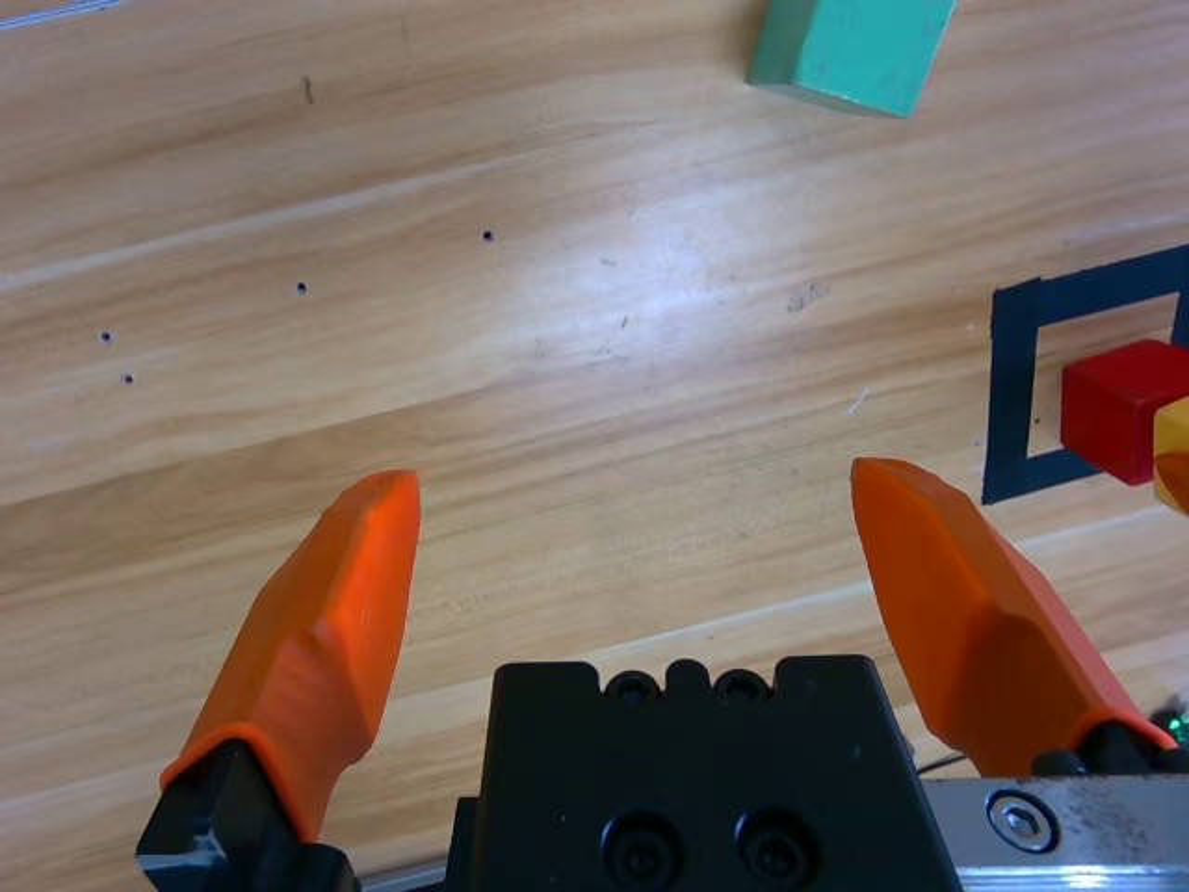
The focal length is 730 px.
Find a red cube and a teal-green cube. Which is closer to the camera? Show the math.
Red cube: at (1121, 411), depth ≈ 28.2 cm
Teal-green cube: at (849, 51), depth ≈ 20.4 cm
Depths: 20.4 < 28.2
Closer to the camera: teal-green cube
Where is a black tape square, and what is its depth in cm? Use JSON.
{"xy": [1015, 400], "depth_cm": 31.3}
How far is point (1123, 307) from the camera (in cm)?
30.0
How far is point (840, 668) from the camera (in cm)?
7.9
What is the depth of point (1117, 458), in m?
0.293
